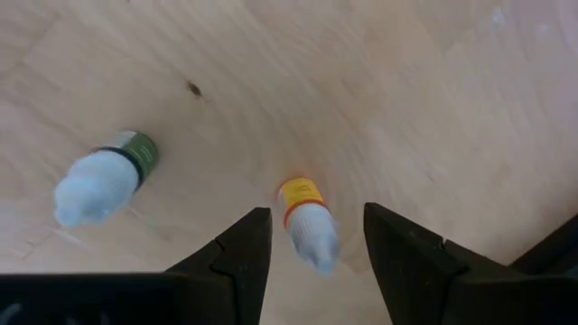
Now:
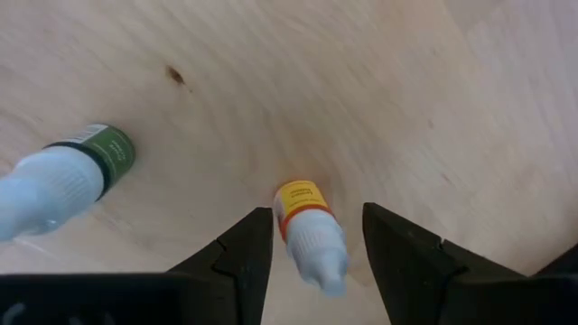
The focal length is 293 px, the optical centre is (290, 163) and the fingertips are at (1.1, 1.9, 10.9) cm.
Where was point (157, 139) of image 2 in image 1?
[178, 143]
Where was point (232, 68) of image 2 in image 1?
[242, 82]
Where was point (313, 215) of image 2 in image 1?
[311, 208]
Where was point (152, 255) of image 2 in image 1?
[172, 247]
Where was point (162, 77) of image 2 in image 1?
[182, 90]
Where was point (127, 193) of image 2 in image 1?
[152, 192]
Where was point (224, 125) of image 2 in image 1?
[235, 130]
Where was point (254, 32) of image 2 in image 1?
[260, 51]
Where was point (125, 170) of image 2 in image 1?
[151, 170]
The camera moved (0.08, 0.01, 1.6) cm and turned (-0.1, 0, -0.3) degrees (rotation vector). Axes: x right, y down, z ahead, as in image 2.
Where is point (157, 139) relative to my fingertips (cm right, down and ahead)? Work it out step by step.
Match in image 1: (178, 143)
Lens distortion: small
Without the rotation = (178, 143) rotated by (0.1, 0, 0.3) degrees = (178, 142)
Disparity in x = 178 − 157 = 21 px
Pixels from centre = 178 − 290 = -112 px
Depth = (focal length × move right − pixels from centre × move ahead) ÷ disparity = (293 × 0.08 − (-112) × 1.6) ÷ 21 = (23.44 − (-179.2)) ÷ 21 = 202.64 ÷ 21 = 9.6 cm
Right of the camera = (x − centre x) × depth ÷ focal length = (157 − 290) × 9.6 ÷ 293 = -4.4 cm
Down from the camera = (y − centre y) × depth ÷ focal length = (139 − 163) × 9.6 ÷ 293 = -0.8 cm
Offset = (right, down, depth) − fingertips = (-4.4, -0.8, 9.6) − (1.1, 1.9, 10.9) = (-5.5, -2.7, -1.3) cm
Between the fingers? no
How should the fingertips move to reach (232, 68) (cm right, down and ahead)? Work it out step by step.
Match in image 1: (242, 82)
Lens distortion: small, but there's too little parallax to triangulate reliably
Depth ≈ 9.3 cm
Right of the camera = (x − centre x) × depth ÷ focal length = (232 − 290) × 9.3 ÷ 293 = -1.8 cm
Down from the camera = (y − centre y) × depth ÷ focal length = (68 − 163) × 9.3 ÷ 293 = -3.0 cm
Offset = (right, down, depth) − fingertips = (-1.8, -3.0, 9.3) − (1.1, 1.9, 10.9) = (-2.9, -4.9, -1.6) cm
Between the fingers? no
